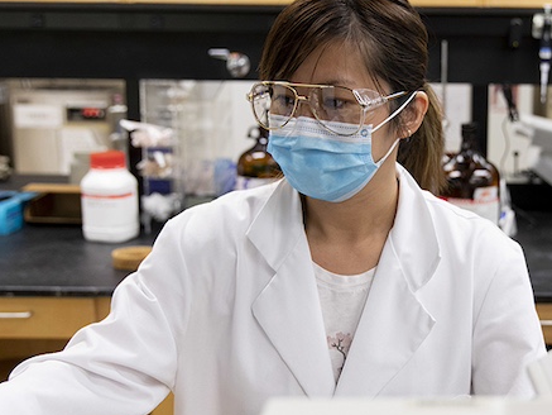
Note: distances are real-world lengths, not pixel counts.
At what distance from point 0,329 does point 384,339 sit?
124 cm

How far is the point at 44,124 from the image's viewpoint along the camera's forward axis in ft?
13.8

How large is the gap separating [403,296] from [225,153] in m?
1.57

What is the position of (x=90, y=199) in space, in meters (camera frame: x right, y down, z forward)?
(-0.51, -0.02, 2.61)

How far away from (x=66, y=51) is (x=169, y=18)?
13.2 inches

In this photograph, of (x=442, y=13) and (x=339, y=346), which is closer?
(x=339, y=346)

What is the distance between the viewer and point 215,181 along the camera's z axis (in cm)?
279

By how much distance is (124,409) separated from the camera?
133 cm

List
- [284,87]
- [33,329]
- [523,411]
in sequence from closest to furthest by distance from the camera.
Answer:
[523,411], [284,87], [33,329]

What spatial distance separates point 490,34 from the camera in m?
2.49

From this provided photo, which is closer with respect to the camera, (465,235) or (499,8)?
(465,235)

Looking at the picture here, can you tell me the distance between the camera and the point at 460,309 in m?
1.42

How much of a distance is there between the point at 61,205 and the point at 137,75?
1.60 ft

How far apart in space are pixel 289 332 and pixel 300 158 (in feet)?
0.87

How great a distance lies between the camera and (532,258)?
241cm

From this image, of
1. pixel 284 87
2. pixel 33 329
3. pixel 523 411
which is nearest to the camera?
pixel 523 411

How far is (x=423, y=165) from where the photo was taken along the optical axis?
1704 mm

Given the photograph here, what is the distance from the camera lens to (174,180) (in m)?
2.74

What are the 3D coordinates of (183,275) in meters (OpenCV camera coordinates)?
(-0.14, 0.11, 1.48)

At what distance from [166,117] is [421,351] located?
1645mm

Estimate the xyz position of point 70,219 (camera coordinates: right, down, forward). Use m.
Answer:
(-0.61, 0.03, 2.82)

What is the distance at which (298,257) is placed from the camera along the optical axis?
57.1 inches
